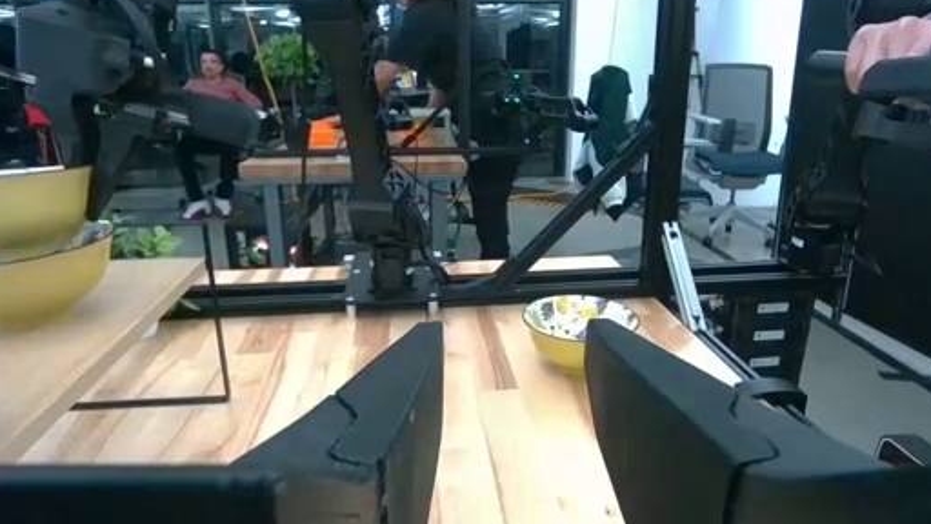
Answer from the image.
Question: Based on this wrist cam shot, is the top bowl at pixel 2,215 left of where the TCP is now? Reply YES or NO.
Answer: YES.

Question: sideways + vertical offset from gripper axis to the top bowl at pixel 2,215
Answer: Left 290mm and down 46mm.

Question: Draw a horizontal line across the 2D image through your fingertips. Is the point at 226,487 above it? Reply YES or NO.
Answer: NO.

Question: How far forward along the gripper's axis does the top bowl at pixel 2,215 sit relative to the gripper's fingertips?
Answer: Approximately 240mm.

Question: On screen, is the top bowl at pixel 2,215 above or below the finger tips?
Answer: Above.

